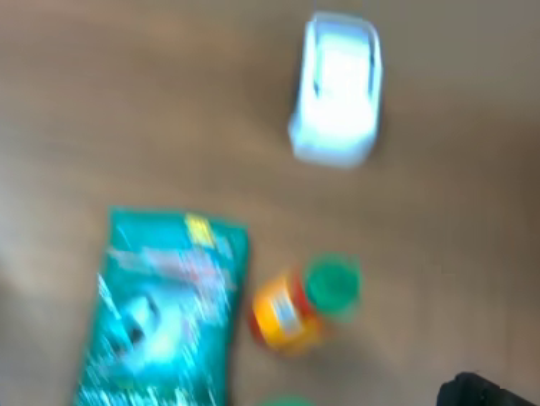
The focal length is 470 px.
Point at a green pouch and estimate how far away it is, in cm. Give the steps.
Position in the image: (151, 363)
Edge pixels: (86, 347), (231, 365)
Apparent span = sqrt((231 - 86)^2 + (365 - 347)^2) = 146 px
Actual span ≈ 13.1 cm
Distance = focal length * actual span / apparent span = 470 * 13.1 / 146 = 42.2 cm
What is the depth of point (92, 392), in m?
0.396
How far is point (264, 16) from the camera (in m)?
0.575
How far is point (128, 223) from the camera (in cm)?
46.0
